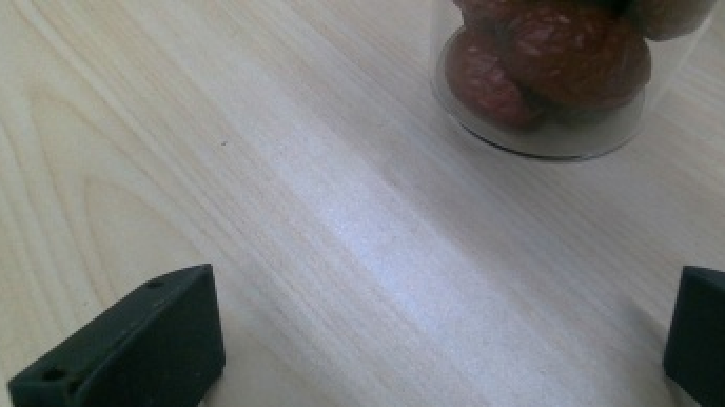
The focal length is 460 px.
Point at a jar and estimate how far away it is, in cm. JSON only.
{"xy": [555, 68], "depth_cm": 10.0}
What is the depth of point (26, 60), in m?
0.139
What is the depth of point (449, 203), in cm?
11.5
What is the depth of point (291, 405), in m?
0.093
